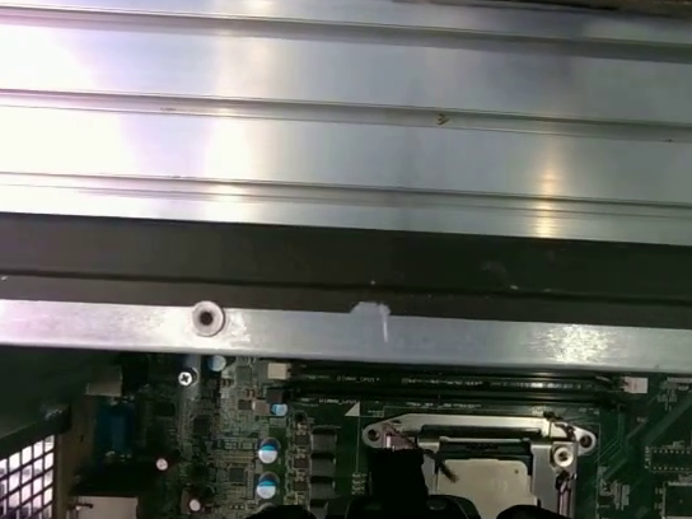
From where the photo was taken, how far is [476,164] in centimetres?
25.3

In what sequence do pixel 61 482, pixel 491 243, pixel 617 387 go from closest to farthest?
pixel 491 243, pixel 61 482, pixel 617 387

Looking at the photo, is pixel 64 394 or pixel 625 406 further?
pixel 625 406

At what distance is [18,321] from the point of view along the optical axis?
7.1 cm

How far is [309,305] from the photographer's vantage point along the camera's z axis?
71 mm

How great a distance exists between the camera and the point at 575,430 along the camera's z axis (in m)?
0.216

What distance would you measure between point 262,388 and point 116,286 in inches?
6.14

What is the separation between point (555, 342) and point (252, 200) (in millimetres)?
200

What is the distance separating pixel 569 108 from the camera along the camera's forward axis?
25.1cm

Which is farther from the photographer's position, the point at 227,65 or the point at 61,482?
the point at 227,65

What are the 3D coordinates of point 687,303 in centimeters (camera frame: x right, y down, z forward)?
(4.9, 0.6, 7.1)

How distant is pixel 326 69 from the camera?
9.93 inches

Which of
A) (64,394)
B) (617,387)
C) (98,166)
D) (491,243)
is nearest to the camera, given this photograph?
(491,243)

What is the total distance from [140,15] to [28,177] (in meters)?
0.096

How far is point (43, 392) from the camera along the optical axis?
13.8 cm

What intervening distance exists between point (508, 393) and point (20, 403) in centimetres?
17.8

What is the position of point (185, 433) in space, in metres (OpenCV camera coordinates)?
(-0.069, 0.075, 0.217)

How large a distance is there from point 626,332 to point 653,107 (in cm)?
23.1

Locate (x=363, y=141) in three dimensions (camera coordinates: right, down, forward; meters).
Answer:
(0.009, -0.058, 0.253)

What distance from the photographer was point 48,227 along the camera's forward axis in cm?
7.1

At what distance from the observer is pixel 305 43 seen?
0.252 m

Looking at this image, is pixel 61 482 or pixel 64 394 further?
pixel 61 482

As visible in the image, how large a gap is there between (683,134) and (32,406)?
30.0cm
